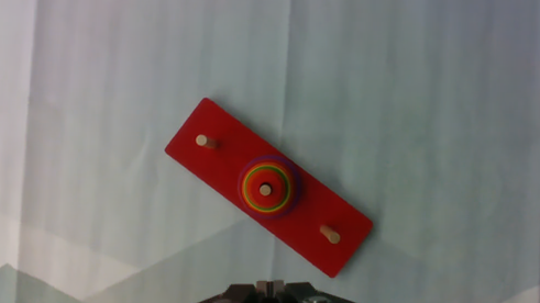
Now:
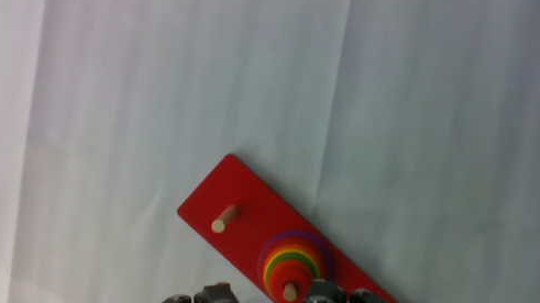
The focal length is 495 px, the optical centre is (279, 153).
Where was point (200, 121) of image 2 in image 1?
[179, 74]
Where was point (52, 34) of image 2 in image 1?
[46, 12]
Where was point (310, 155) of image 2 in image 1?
[274, 94]
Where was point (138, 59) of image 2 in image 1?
[121, 27]
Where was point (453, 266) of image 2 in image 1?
[402, 176]
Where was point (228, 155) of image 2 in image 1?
[204, 99]
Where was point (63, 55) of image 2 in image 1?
[57, 28]
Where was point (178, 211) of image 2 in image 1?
[166, 150]
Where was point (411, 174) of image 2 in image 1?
[359, 102]
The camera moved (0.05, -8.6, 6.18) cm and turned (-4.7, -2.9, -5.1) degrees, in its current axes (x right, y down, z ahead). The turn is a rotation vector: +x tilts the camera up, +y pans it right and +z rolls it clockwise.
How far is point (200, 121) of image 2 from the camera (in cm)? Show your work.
Same point in image 1: (179, 74)
Lens distortion: small
Without the rotation = (179, 74) rotated by (4.7, 2.9, 5.1) degrees = (213, 25)
Shift in y = 25 - 121 = -96 px
Pixels from centre = 25 - 153 = -128 px
Depth = (focal length * move down - pixels from centre * move ahead) / shift = (495 * (-8.6) - (-128) * 6.18) / (-96) = (-4257 - (-791.04)) / (-96) = -3465.96 / (-96) = 36.1 cm
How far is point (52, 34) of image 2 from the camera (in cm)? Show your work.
Same point in image 1: (46, 12)
Lens distortion: small
Without the rotation = (46, 12) rotated by (4.7, 2.9, 5.1) degrees = (85, -49)
Shift in y = -49 - 34 = -83 px
Pixels from centre = -49 - 153 = -202 px
Depth = (focal length * move down - pixels from centre * move ahead) / shift = (495 * (-8.6) - (-202) * 6.18) / (-83) = (-4257 - (-1248.36)) / (-83) = -3008.64 / (-83) = 36.2 cm
